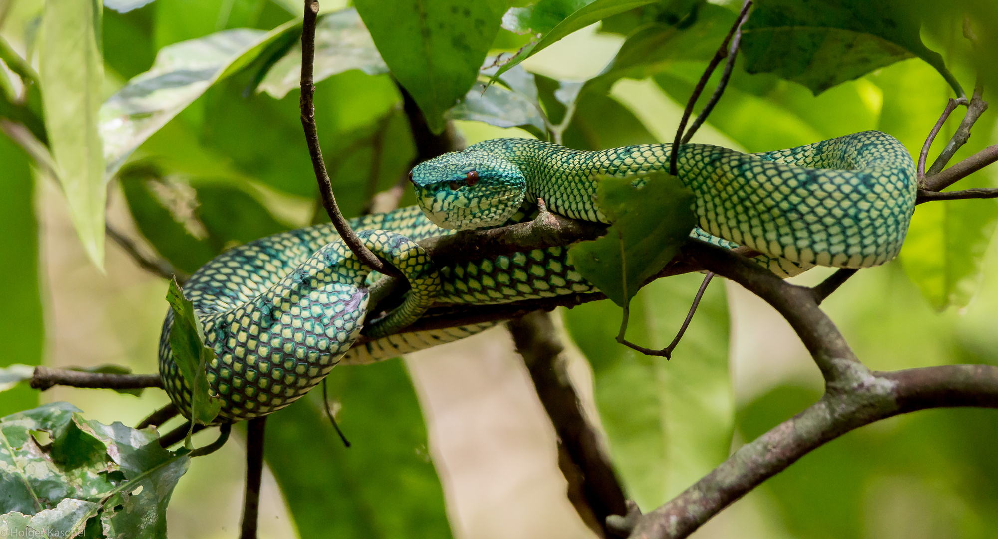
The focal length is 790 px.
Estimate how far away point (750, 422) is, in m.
0.43
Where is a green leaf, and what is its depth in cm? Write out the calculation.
Position in the image: (661, 390)
Edge pixels: (653, 282), (669, 498)
Span in pixels = sqrt((669 - 653)^2 + (498 - 282)^2) = 217 px
Physical span: about 8.6 cm
Distance from the camera = focal length * physical span / span in pixels = 790 * 8.6 / 217 = 31.3 cm
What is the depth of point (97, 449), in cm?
21.4
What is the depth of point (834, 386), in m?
0.17
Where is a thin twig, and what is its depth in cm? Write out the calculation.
Position in the image: (91, 379)
Edge pixels: (31, 377), (161, 382)
Span in pixels = sqrt((161 - 31)^2 + (382 - 377)^2) = 130 px
Physical span: about 4.3 cm
Distance from the camera = focal length * physical span / span in pixels = 790 * 4.3 / 130 = 26.1 cm
